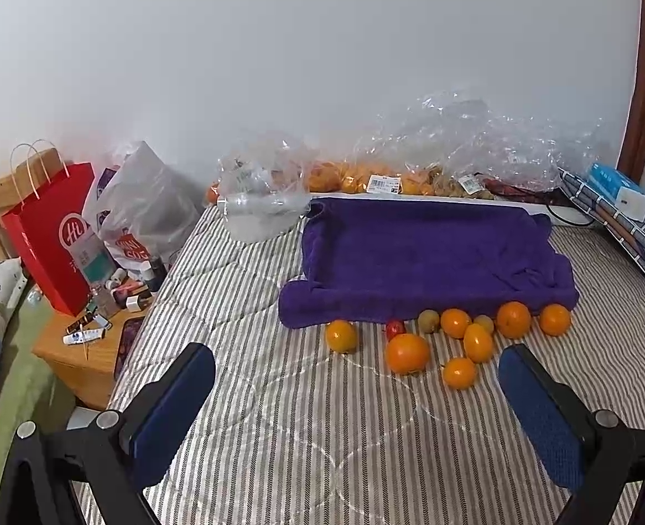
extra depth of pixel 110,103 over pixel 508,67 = 3.3 inches
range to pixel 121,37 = 19.9 inches
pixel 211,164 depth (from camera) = 27.0 inches
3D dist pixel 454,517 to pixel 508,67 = 28.3 inches
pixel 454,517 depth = 7.9 inches
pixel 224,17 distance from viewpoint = 19.6 inches
